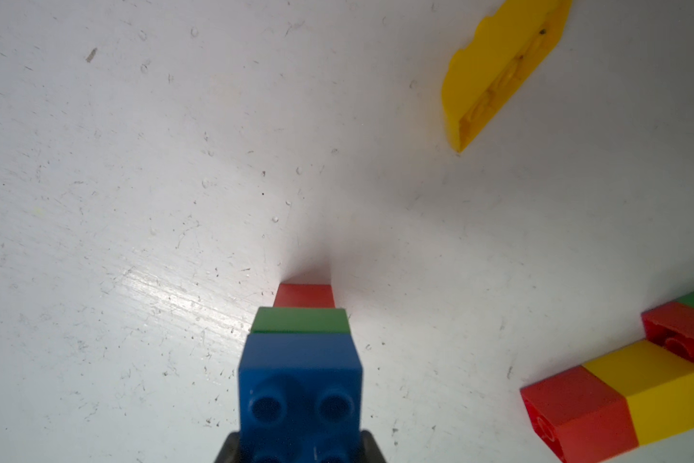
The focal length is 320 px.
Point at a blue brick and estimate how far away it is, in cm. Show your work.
Location: (300, 378)
Endpoints: (241, 444), (358, 444)
Size in the image = 358 − 241 = 117 px
True size ≈ 3.0 cm
Distance from the camera = focal length × true size / size in the image = 320 × 3.0 / 117 = 8.2 cm
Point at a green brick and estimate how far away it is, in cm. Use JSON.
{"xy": [300, 320], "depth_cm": 10.5}
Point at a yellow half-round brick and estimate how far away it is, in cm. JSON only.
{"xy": [504, 70], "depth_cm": 13.7}
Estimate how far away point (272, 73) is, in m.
0.170
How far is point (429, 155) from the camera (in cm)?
17.6
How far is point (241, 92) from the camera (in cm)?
17.2
